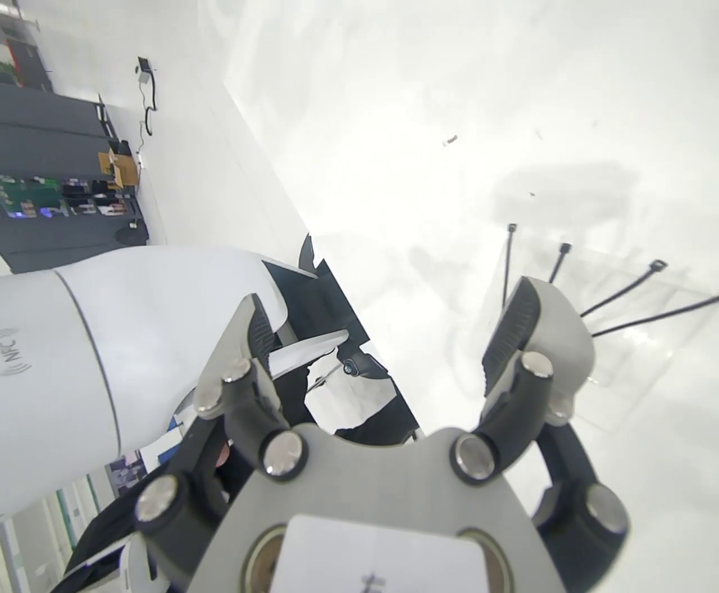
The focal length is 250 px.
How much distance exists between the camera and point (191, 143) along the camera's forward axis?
201.6 cm

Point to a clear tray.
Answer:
[645,364]

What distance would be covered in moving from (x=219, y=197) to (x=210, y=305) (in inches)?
80.31

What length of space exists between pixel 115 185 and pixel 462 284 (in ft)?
15.809

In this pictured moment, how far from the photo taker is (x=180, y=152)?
7.190 ft

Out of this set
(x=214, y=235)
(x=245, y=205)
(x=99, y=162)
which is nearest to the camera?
(x=245, y=205)

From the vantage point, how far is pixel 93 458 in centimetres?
24.9

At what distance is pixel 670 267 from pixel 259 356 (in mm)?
217

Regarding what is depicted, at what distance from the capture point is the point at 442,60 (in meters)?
0.190

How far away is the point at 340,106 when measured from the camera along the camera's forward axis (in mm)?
259

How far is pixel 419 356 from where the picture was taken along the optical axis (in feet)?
0.871

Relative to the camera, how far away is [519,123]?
0.170m

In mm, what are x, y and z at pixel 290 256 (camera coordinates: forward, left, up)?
(1538, 560, 129)

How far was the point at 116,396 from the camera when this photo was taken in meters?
0.239

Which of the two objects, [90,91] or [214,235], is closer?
[214,235]

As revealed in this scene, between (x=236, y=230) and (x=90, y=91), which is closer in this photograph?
(x=236, y=230)

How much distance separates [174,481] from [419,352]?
0.226 metres

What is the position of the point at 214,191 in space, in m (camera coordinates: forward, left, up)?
(1.967, 1.310, 0.679)
